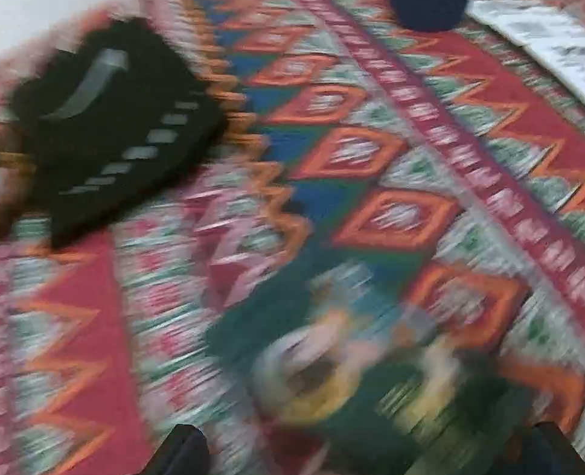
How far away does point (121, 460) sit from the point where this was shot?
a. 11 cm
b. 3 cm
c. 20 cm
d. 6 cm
a. 11 cm
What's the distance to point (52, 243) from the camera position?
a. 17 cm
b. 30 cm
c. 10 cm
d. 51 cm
a. 17 cm
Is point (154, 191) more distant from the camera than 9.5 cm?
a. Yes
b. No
a. Yes
